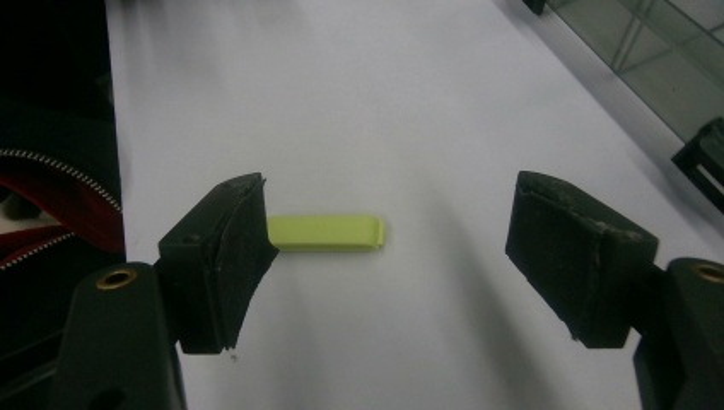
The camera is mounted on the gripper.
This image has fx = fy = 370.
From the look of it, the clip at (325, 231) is 6.1 inches from the camera.
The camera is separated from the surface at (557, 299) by 3.3 inches.
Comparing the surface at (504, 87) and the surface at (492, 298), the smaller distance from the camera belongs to the surface at (492, 298).
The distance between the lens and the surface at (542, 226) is 3.4 inches.
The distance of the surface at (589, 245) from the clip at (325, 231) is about 4.0 inches.
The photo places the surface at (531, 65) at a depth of 6.8 inches.
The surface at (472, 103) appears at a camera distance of 6.8 inches.
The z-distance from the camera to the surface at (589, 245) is 2.8 inches.
